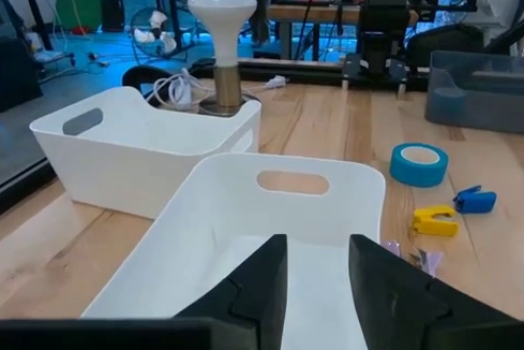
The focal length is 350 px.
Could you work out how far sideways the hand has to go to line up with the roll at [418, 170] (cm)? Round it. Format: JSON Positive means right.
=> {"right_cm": 13}
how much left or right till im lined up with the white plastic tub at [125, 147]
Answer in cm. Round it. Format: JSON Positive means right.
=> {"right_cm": -14}
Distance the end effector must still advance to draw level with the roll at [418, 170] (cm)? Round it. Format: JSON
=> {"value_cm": 27}
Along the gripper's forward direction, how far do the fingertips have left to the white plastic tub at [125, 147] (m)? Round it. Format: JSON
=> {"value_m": 0.18}
